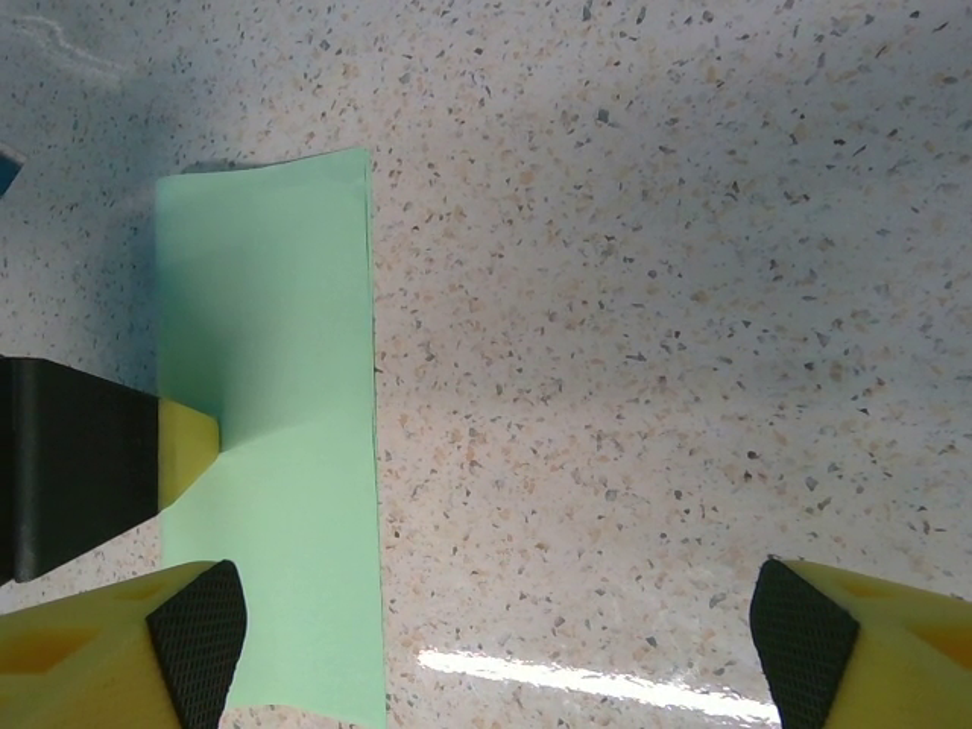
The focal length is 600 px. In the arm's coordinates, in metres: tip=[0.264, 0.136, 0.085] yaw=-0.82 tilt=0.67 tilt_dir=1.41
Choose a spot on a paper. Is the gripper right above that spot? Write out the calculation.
Paper: pixel (281, 503)
Where the gripper would land: (621, 510)
Error right in the picture ≈ -0.125 m
Error up in the picture ≈ -0.005 m
Picture right, in the arm's axes = (cos(yaw), sin(yaw)) = (cos(-0.82), sin(-0.82)) = (0.682, -0.731)
Picture up, in the arm's axes = (-sin(yaw), cos(yaw)) = (0.731, 0.682)
Move = error right × picture right + error up × picture up = -0.125 × (0.682, -0.731) + (-0.005) × (0.731, 0.682) = (-0.089, 0.088) m
Target = tip + move = (0.264, 0.136) + (-0.089, 0.088) = (0.175, 0.224) m
Distance to move = √((-0.089)² + 0.088²) = 0.125 m
Lined up (within 0.02 m)? 0.125 ≥ 0.02, so no
